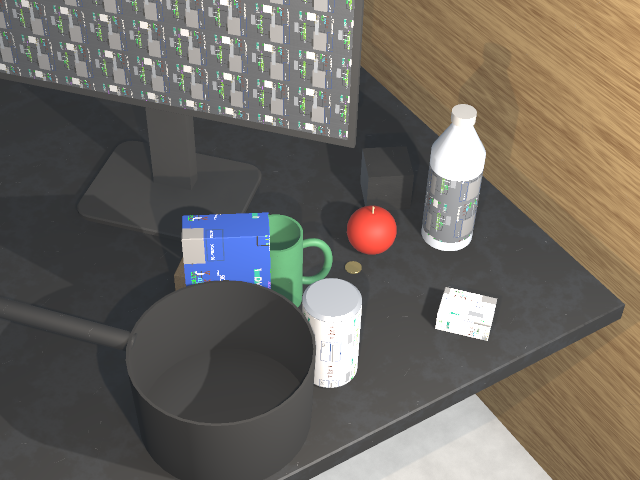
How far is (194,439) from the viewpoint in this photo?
1070 mm

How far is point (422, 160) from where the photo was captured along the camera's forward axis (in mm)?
1533

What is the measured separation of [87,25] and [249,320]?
417mm

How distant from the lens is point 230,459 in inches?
43.04

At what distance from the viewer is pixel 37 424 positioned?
118.5cm

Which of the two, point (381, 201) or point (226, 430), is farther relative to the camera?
point (381, 201)

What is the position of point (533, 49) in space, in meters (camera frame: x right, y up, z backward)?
(0.321, 0.286, -1.596)

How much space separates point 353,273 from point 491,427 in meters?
0.845

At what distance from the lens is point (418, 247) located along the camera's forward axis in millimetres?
1403

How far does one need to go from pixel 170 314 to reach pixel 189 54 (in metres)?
0.324

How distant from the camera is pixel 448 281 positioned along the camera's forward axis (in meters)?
1.359

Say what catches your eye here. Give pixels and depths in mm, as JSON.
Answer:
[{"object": "bottle", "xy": [454, 183], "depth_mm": 1318}, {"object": "pot", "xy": [210, 376], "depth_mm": 1234}]

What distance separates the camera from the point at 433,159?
132.0 centimetres

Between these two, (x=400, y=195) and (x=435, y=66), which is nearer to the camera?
(x=400, y=195)

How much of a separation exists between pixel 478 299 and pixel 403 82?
0.750 metres

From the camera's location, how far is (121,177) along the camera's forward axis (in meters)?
1.476

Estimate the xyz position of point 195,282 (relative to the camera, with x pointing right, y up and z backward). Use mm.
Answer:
(-140, -48, -1192)

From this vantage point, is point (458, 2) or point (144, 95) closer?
point (144, 95)
